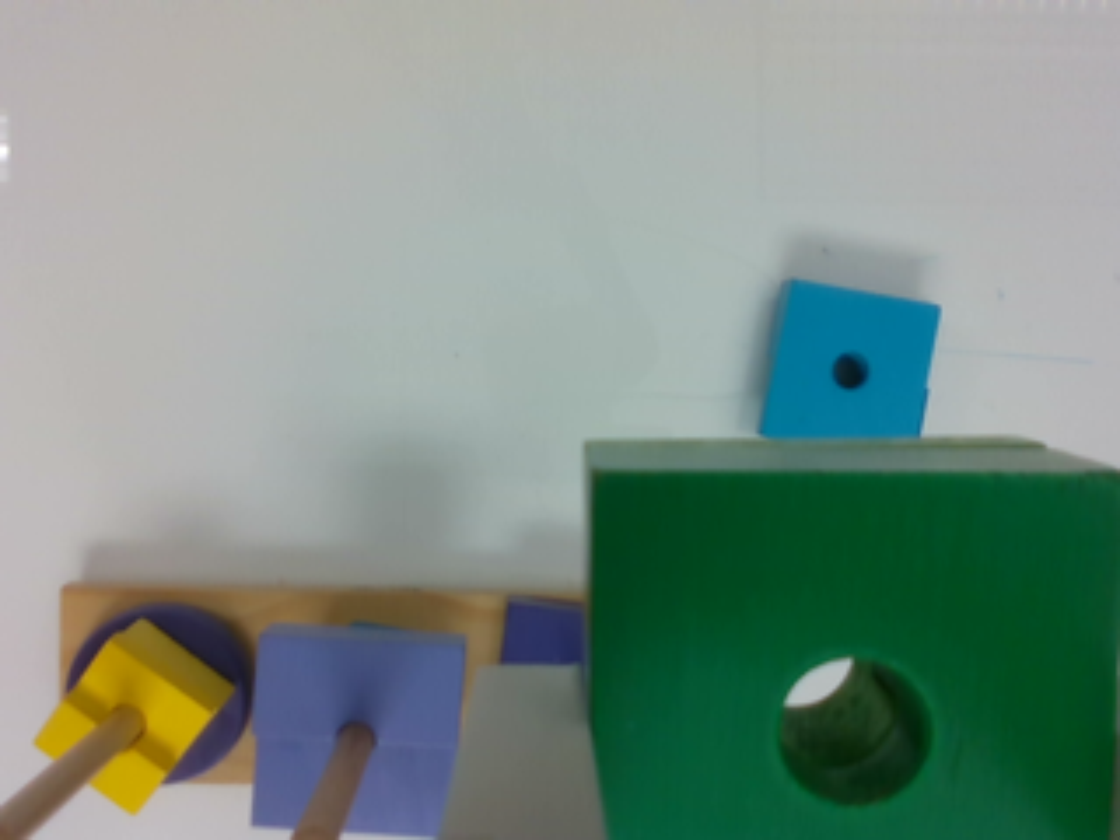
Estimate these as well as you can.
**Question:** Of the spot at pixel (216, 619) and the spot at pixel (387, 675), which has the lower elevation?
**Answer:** spot at pixel (216, 619)

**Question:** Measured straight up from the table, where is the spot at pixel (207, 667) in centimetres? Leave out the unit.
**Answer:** 4.7

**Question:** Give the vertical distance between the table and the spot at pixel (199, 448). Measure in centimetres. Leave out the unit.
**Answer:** 0.0

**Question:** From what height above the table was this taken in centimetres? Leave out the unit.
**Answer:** 49.9

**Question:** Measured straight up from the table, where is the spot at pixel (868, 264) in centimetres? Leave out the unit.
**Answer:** 0.0

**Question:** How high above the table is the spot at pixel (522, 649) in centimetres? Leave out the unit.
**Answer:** 3.3

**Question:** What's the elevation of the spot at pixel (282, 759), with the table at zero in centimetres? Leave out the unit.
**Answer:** 8.8

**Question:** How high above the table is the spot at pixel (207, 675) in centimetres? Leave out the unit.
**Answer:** 5.3

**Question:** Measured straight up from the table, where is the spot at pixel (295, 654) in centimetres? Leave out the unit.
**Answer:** 9.0

